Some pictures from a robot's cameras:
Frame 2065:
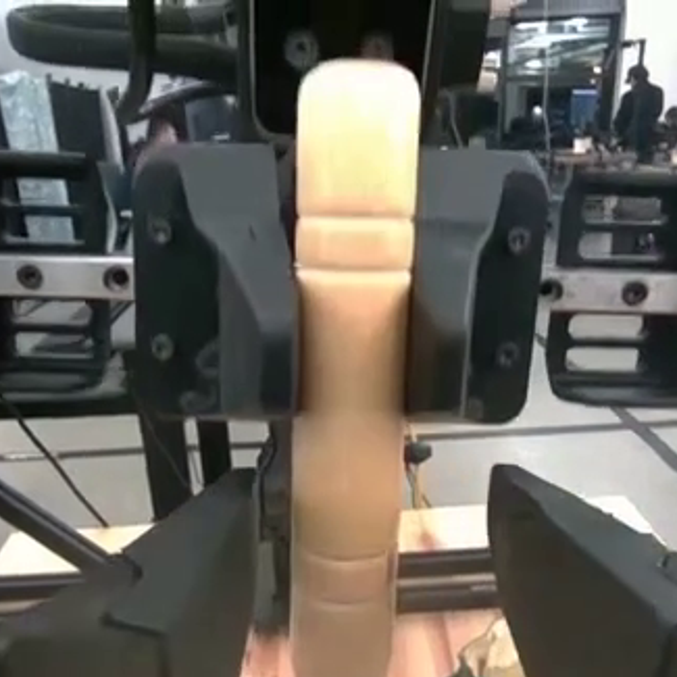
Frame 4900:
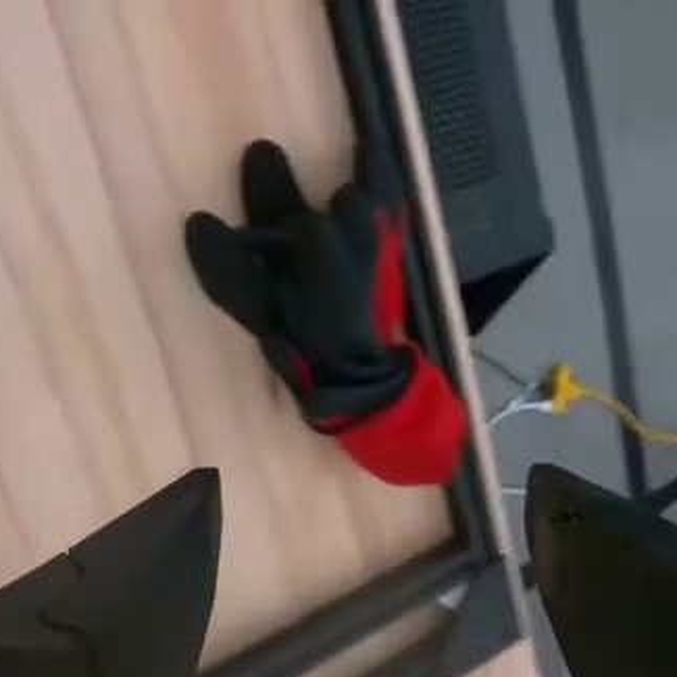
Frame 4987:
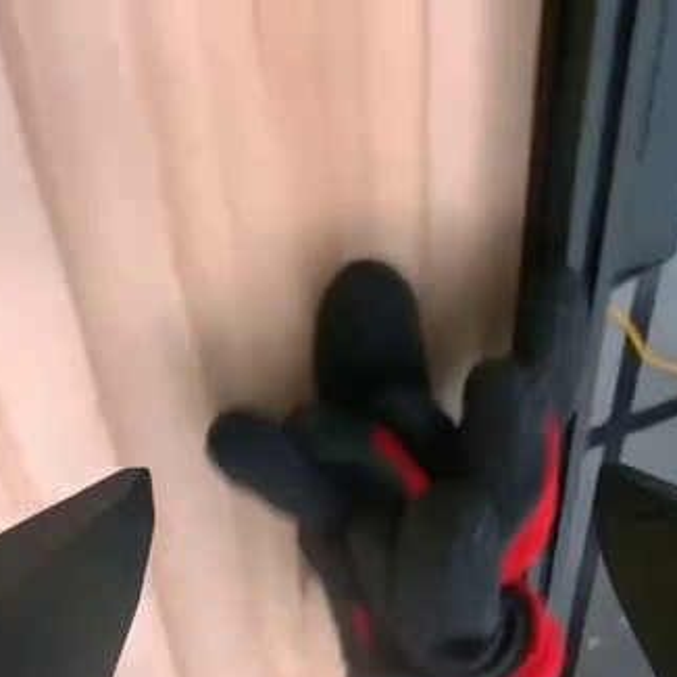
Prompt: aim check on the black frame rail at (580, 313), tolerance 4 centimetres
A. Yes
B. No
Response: B. No

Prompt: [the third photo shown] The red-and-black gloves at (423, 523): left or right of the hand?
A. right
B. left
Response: A. right

